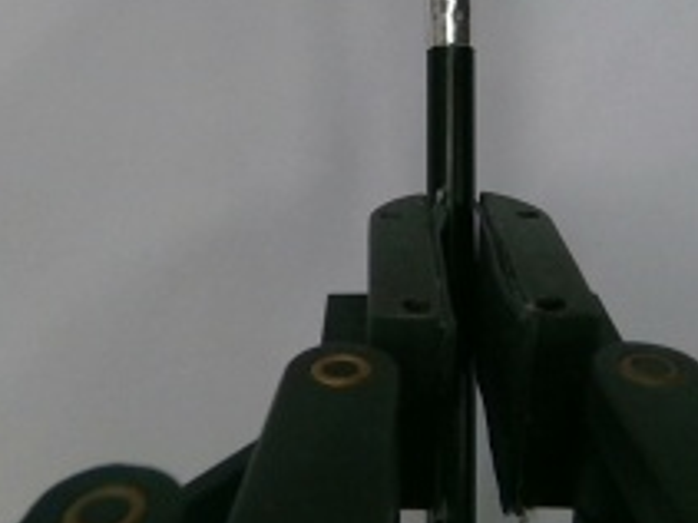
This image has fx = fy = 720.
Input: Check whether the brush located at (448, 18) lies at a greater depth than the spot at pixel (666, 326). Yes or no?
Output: no
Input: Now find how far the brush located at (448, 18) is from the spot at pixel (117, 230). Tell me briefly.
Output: Just about 7.6 cm.
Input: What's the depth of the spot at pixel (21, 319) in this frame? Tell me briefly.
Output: Roughly 13.7 cm from the viewpoint.
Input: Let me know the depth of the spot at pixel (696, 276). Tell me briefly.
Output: Roughly 12.7 cm.
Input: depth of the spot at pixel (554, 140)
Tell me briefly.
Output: It's roughly 13.2 cm from the lens.
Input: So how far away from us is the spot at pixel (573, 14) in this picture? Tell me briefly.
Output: About 13.4 cm from the camera.
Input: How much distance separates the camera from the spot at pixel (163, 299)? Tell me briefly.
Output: I'd estimate 13.5 cm.
